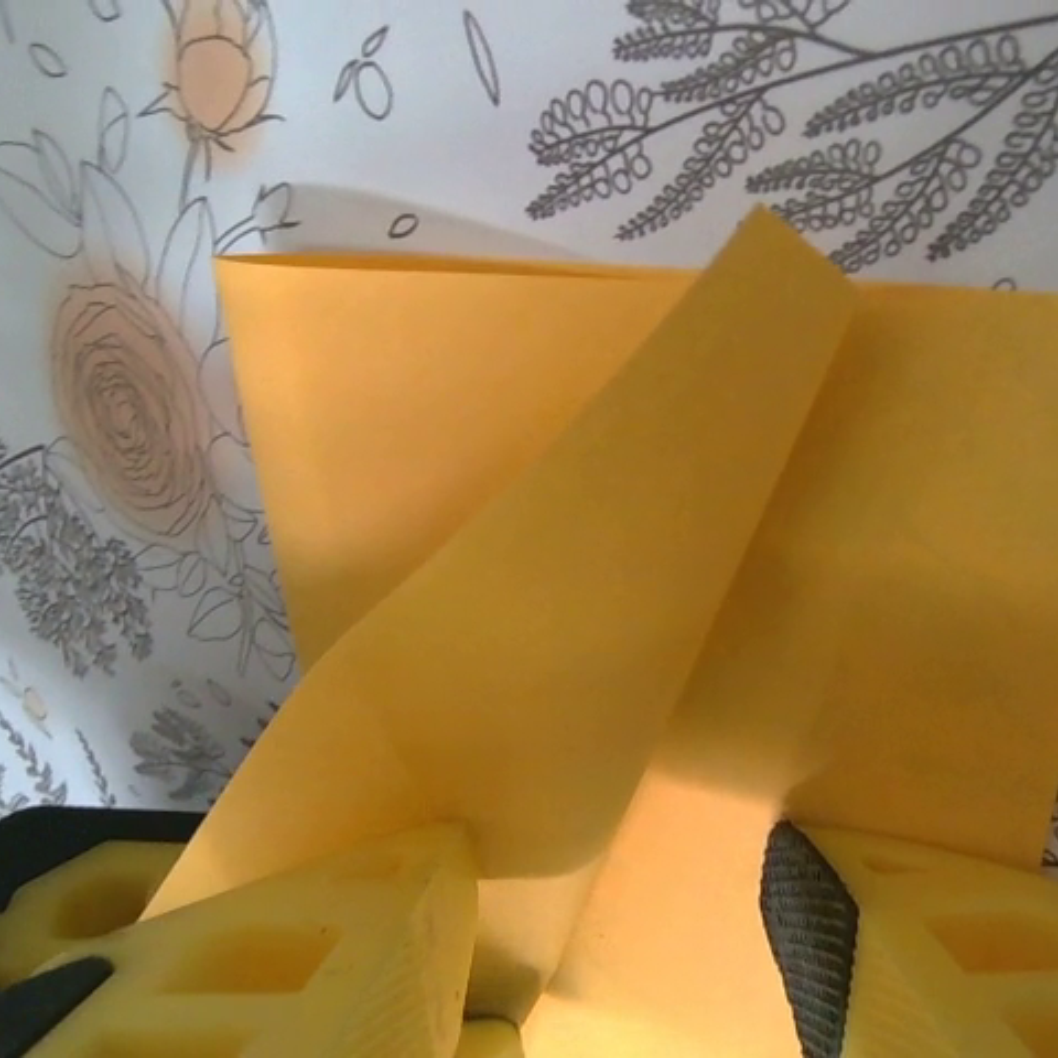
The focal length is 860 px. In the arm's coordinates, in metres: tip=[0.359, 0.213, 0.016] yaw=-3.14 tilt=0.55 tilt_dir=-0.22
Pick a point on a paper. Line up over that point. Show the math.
Paper: at (805, 523)
Where the gripper would land: (657, 834)
Gap right in the image ≈ 0.015 m
Gap up in the image ≈ 0.039 m
Image right, in the arm's axes = (cos(yaw), sin(yaw)) = (cos(-3.14), sin(-3.14)) = (-1.000, -0.002)
Image up, in the arm's axes = (-sin(yaw), cos(yaw)) = (0.002, -1.000)
Move = gap right × image right + gap up × image up = 0.015 × (-1.000, -0.002) + 0.039 × (0.002, -1.000) = (-0.015, -0.039) m
New position = tip + move = (0.359, 0.213) + (-0.015, -0.039) = (0.344, 0.174) m
Distance to move = √((-0.015)² + (-0.039)²) = 0.042 m
Already lined up (within 0.02 m)? 0.042 ≥ 0.02, so no
